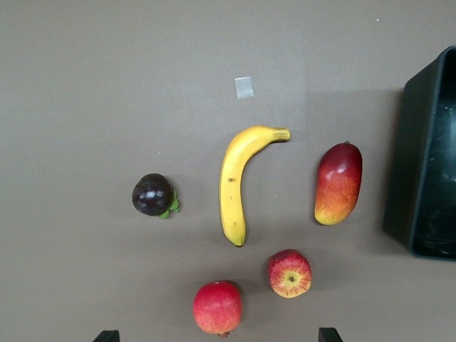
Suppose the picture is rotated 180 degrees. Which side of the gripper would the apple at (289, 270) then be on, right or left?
left
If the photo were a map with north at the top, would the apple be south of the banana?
yes
